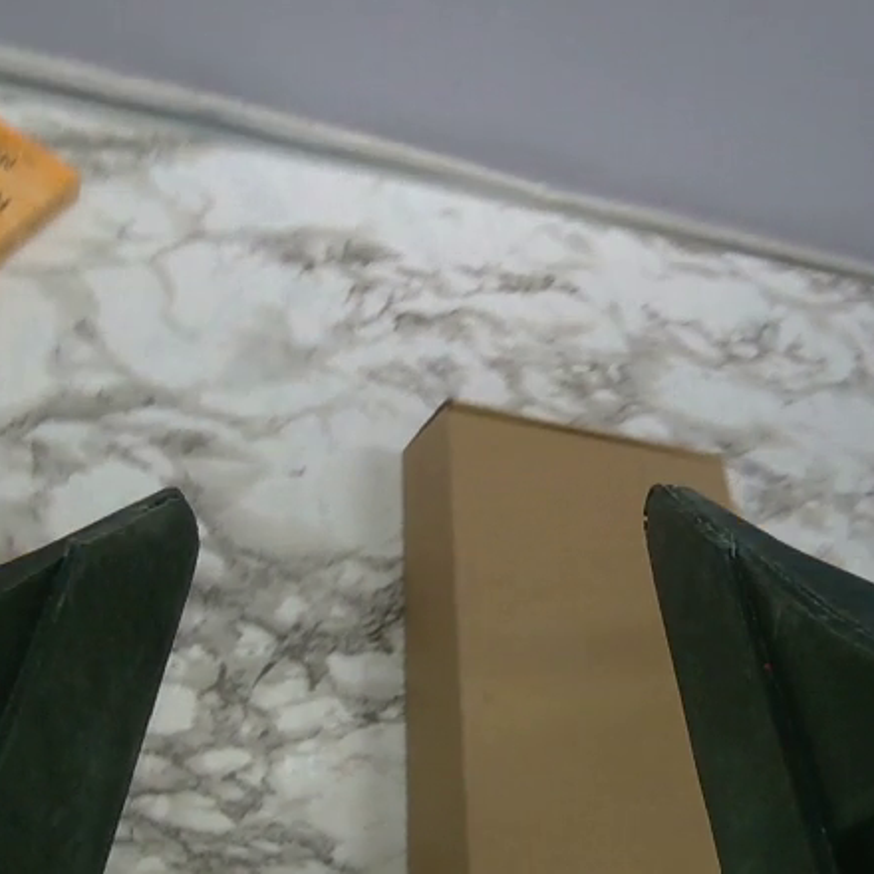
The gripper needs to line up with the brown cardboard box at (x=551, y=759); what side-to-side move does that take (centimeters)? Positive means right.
4.6
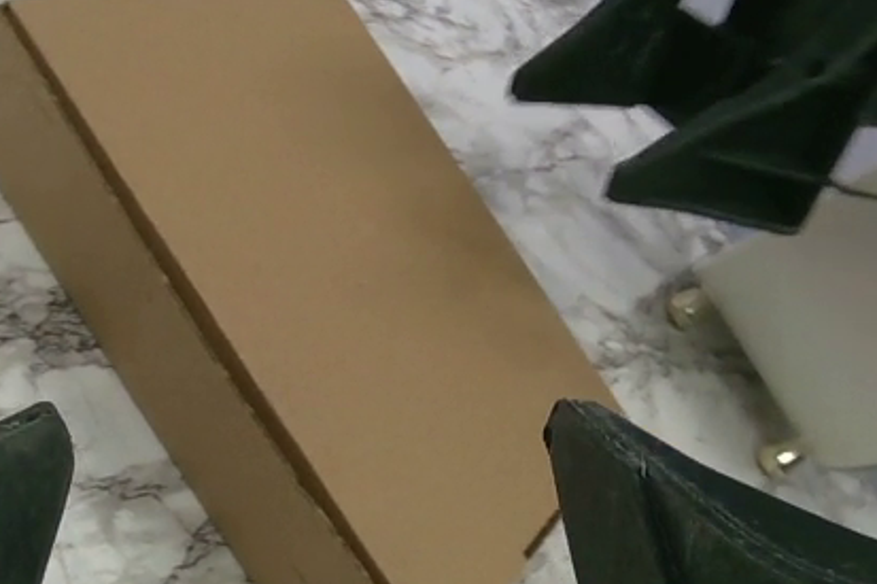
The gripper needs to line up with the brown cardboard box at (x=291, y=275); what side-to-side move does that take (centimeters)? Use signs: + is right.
-1.2
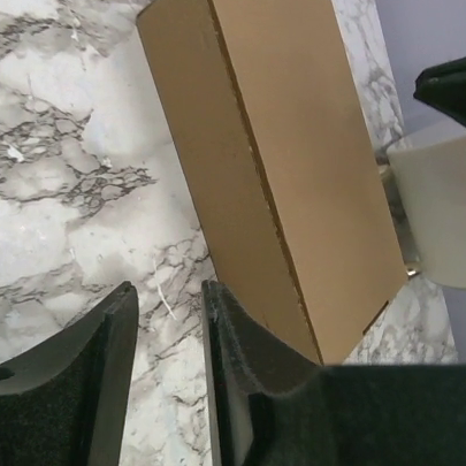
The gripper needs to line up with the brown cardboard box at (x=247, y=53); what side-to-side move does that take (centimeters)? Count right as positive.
4.3
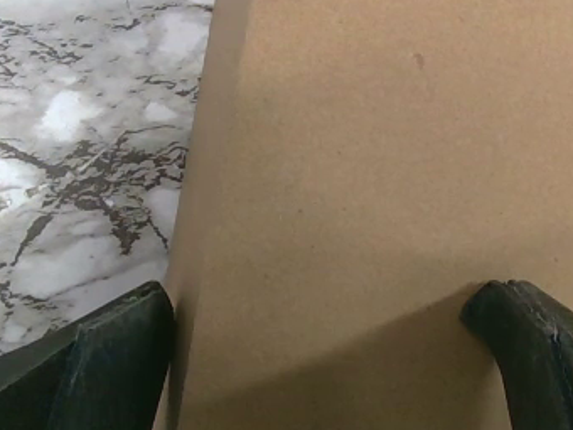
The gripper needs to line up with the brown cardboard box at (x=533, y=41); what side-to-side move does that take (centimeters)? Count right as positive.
4.5
